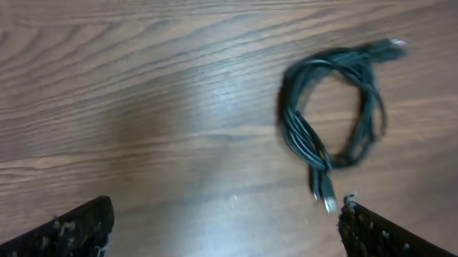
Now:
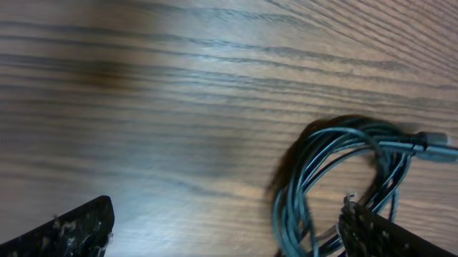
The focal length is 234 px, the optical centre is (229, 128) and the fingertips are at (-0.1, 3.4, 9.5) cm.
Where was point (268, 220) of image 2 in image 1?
[287, 148]
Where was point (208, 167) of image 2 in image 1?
[230, 121]
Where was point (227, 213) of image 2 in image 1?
[256, 149]
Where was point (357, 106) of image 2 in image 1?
[314, 47]
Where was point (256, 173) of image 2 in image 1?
[264, 115]
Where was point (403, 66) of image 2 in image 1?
[332, 9]
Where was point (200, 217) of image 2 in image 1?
[239, 156]
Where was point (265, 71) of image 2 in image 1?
[239, 50]
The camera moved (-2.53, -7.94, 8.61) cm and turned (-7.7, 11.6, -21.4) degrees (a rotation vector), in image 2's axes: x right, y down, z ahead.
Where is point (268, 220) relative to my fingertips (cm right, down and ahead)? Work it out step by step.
In image 1: (287, 148)
Lens distortion: small
Without the rotation = (287, 148) rotated by (7.7, -11.6, 21.4) degrees = (234, 128)
Parallax in y = 128 − 220 = -92 px
Pixels from centre = 128 − 128 = 0 px
Depth = (focal length × move down − pixels from centre × move ahead) ÷ parallax = (234 × (-7.94) − 0 × 8.61) ÷ (-92) = (-1857.96 − 0) ÷ (-92) = -1857.96 ÷ (-92) = 20.2 cm
Right of the camera = (x − centre x) × depth ÷ focal length = (268 − 229) × 20.2 ÷ 234 = 3.4 cm
Down from the camera = (y − centre y) × depth ÷ focal length = (220 − 128) × 20.2 ÷ 234 = 7.9 cm
From the fingertips = (right, down, depth) − fingertips = (3.4, 7.9, 20.2) − (-0.1, 3.4, 9.5) = (3.5, 4.5, 10.7) cm
Between the fingers? no
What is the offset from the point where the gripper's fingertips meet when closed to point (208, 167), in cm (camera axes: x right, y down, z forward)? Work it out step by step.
In image 1: (230, 121)
Lens distortion: small
Without the rotation = (230, 121) rotated by (7.7, -11.6, 21.4) degrees = (191, 81)
Parallax in y = 81 − 167 = -86 px
Pixels from centre = 81 − 128 = -47 px
Depth = (focal length × move down − pixels from centre × move ahead) ÷ parallax = (234 × (-7.94) − (-47) × 8.61) ÷ (-86) = (-1857.96 − (-404.67)) ÷ (-86) = -1453.29 ÷ (-86) = 16.9 cm
Right of the camera = (x − centre x) × depth ÷ focal length = (208 − 229) × 16.9 ÷ 234 = -1.5 cm
Down from the camera = (y − centre y) × depth ÷ focal length = (167 − 128) × 16.9 ÷ 234 = 2.8 cm
From the fingertips = (right, down, depth) − fingertips = (-1.5, 2.8, 16.9) − (-0.1, 3.4, 9.5) = (-1.4, -0.6, 7.4) cm
Between the fingers? no
